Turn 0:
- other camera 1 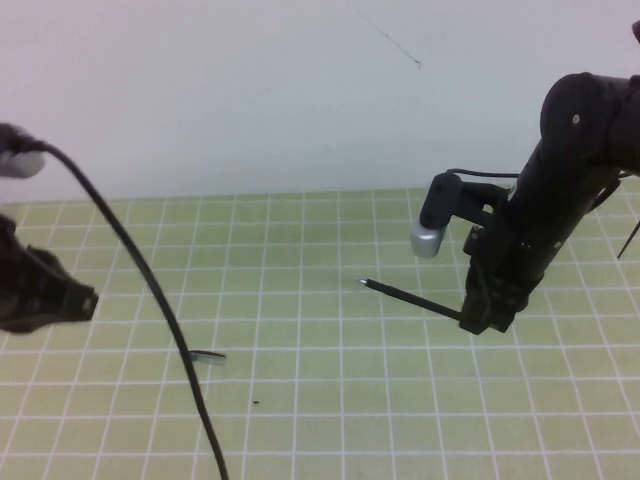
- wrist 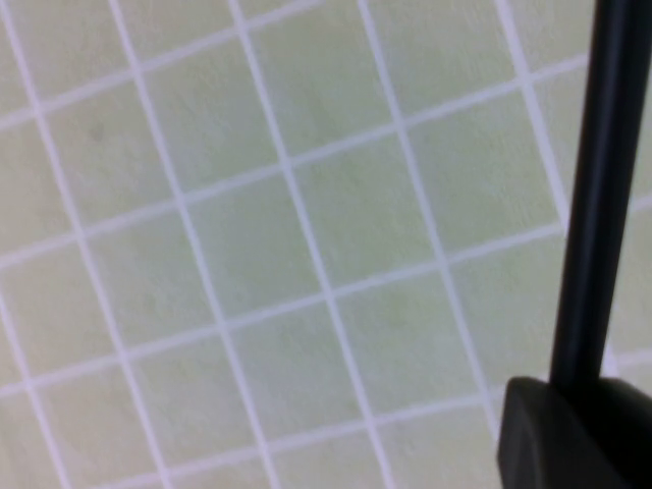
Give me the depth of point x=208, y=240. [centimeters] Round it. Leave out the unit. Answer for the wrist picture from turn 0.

22

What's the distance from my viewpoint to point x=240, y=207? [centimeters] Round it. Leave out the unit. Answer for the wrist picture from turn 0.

21

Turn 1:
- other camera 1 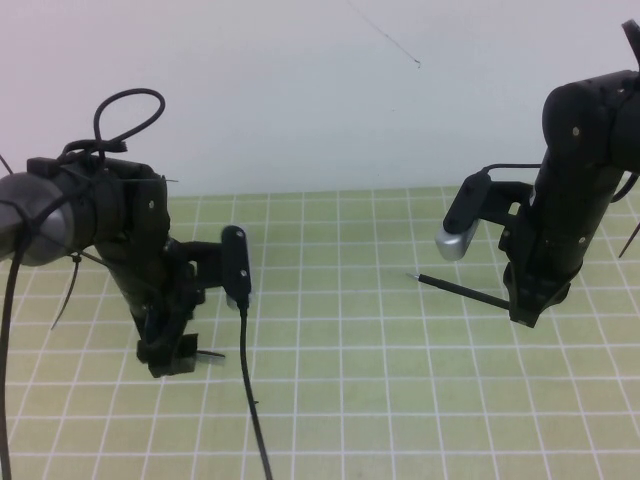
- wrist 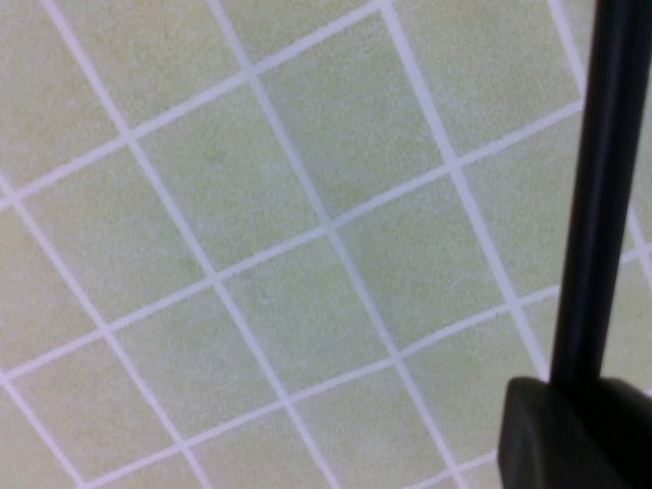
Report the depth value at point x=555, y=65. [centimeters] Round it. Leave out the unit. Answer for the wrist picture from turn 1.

17

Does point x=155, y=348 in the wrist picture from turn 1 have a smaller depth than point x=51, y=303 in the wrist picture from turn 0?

yes

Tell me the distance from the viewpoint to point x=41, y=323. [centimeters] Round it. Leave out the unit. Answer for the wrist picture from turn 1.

20

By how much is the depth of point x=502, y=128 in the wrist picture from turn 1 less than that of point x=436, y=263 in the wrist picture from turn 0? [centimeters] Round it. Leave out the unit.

3

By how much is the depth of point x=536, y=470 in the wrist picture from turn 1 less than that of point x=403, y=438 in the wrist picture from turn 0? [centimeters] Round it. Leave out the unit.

13

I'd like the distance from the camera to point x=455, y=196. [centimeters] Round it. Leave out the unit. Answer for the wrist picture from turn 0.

20

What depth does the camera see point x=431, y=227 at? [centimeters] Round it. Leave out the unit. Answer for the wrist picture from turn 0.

20

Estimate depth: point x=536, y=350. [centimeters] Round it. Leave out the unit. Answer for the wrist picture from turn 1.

20

